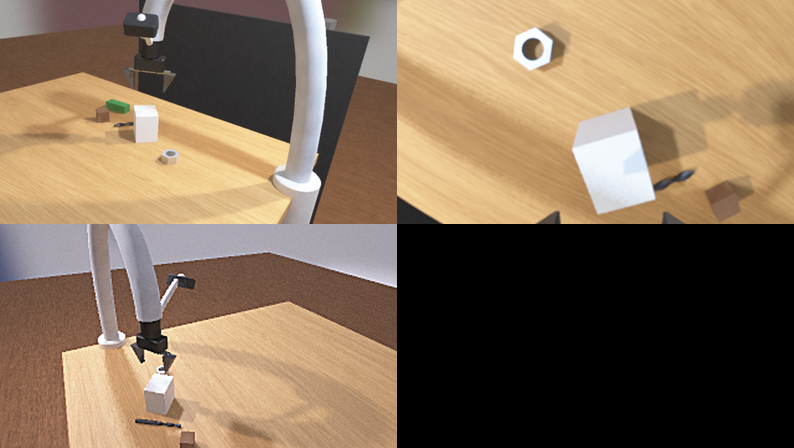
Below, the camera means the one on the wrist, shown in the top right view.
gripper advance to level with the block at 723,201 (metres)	0.093
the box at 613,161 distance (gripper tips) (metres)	0.051
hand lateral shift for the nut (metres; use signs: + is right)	-0.078
